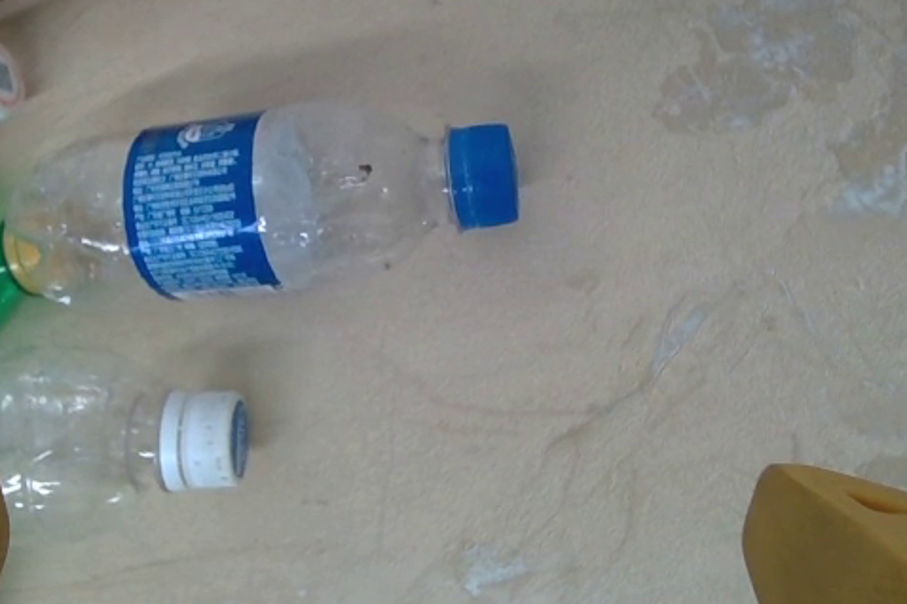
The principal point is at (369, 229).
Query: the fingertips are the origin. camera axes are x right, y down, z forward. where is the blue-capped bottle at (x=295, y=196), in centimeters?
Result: (-2.1, -4.3, 11.6)
